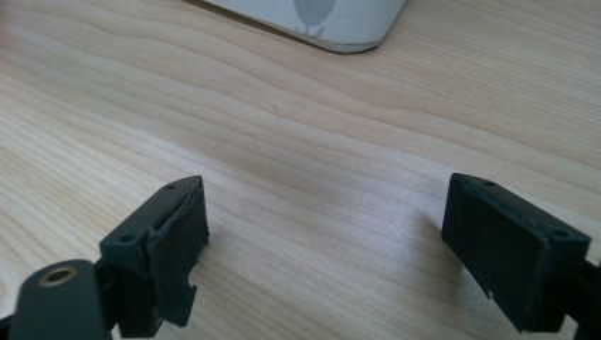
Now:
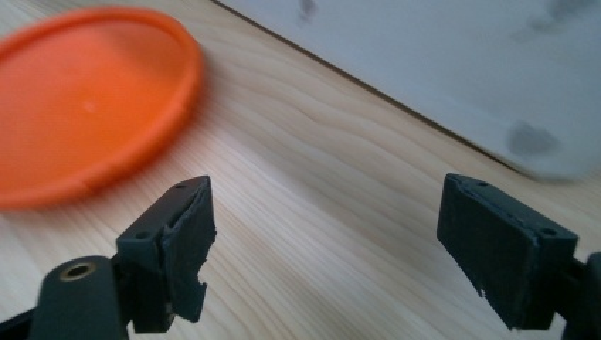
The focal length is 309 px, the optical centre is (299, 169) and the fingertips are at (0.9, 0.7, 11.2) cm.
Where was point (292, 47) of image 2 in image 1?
out of view
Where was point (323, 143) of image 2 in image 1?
[118, 53]
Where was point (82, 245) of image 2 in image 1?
out of view
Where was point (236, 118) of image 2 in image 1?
[9, 40]
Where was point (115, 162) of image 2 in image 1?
out of view
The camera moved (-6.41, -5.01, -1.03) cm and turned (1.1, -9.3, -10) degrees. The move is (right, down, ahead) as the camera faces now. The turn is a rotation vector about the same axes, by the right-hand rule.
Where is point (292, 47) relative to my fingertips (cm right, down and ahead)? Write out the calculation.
In image 1: out of view, so can't triangulate
Estimated depth: about 20.8 cm
Right of the camera = (x - centre x) * depth / focal length = (292 - 299) * 20.8 / 309 = -0.5 cm
Down from the camera = (y - centre y) * depth / focal length = (47 - 169) * 20.8 / 309 = -8.2 cm
Offset = (right, down, depth) - fingertips = (-0.5, -8.2, 20.8) - (0.9, 0.7, 11.2) = (-1.4, -8.9, 9.6) cm
Between the fingers? no
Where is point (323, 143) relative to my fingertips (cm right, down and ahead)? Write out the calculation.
In image 1: (118, 53)
Lens distortion: small
Without the rotation = (118, 53) rotated by (-1.1, 9.3, 10) degrees = (201, 44)
Parallax in x = 201 - 323 = -122 px
Pixels from centre = 201 - 299 = -98 px
Depth = (focal length * move right - pixels from centre * move ahead) / parallax = (309 * (-6.41) - (-98) * (-1.03)) / (-122) = (-1980.69 - 100.94) / (-122) = -2081.63 / (-122) = 17.1 cm
Right of the camera = (x - centre x) * depth / focal length = (323 - 299) * 17.1 / 309 = 1.3 cm
Down from the camera = (y - centre y) * depth / focal length = (143 - 169) * 17.1 / 309 = -1.4 cm
Offset = (right, down, depth) - fingertips = (1.3, -1.4, 17.1) - (0.9, 0.7, 11.2) = (0.4, -2.1, 5.9) cm
Between the fingers? no
